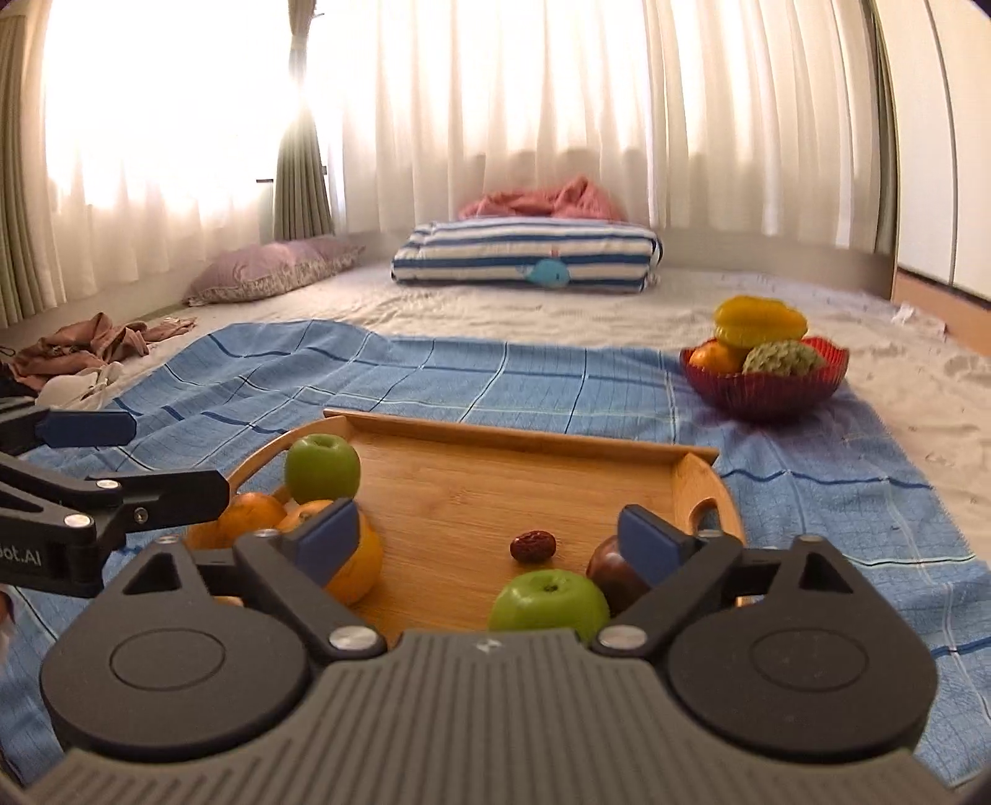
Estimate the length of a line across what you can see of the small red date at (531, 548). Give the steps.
Actual span ~ 3.0 cm
Endpoints: (509, 550), (556, 546)
Apparent span = sqrt((556 - 509)**2 + (550 - 546)**2) = 47 px
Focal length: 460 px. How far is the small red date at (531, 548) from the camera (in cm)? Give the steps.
Depth = focal length * actual span / apparent span = 460 * 3.0 / 47 = 29.4 cm
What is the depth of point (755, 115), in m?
1.18
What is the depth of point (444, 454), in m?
0.40
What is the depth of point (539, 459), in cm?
39.2
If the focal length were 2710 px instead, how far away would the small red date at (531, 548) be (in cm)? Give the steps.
Depth = focal length * actual span / apparent span = 2710 * 3.0 / 47 = 173.0 cm
